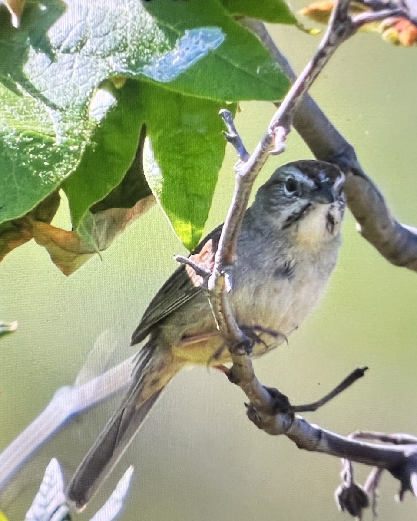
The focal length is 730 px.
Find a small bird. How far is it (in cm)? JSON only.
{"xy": [254, 300], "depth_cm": 23.0}
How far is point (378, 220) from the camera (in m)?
0.23
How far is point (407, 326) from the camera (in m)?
0.23
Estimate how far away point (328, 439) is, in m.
0.23
